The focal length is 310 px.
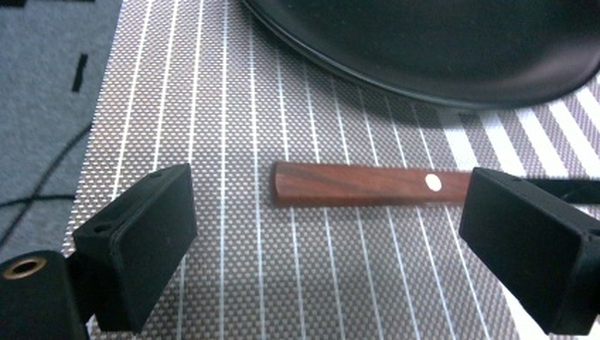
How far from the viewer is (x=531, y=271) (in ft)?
0.234

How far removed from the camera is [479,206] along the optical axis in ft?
0.282

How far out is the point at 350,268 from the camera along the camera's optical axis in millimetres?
110

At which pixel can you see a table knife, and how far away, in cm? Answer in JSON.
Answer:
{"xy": [368, 183], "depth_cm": 11.3}

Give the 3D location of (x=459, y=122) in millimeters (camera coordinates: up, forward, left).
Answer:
(23, 150, -78)

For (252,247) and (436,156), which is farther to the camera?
(436,156)

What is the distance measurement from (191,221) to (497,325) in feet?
0.365

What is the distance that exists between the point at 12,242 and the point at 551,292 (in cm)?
91.7

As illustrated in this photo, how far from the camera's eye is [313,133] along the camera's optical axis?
135mm

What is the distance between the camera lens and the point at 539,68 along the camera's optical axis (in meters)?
0.148

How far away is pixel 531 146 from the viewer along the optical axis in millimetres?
149

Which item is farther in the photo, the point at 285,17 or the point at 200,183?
the point at 285,17

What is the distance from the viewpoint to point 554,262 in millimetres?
66

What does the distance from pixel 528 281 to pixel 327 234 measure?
61 mm

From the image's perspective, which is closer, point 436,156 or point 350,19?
point 436,156

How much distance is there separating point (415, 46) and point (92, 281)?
0.169m

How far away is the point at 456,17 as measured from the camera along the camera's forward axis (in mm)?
179

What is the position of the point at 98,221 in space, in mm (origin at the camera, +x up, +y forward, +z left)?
(-11, 63, 42)
